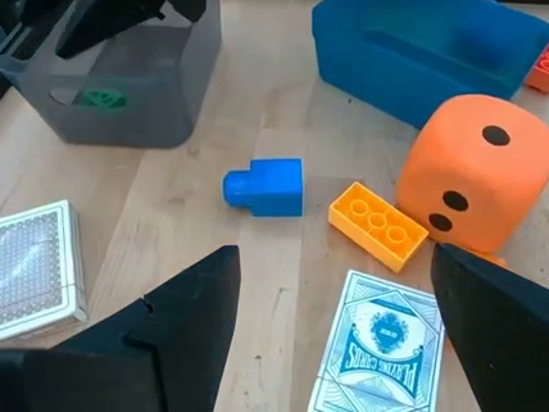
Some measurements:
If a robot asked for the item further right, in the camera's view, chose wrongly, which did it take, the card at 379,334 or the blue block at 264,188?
The blue block.

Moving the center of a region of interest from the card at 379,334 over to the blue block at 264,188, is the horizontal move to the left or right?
Left.

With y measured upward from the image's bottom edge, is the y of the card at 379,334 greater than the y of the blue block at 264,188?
No.

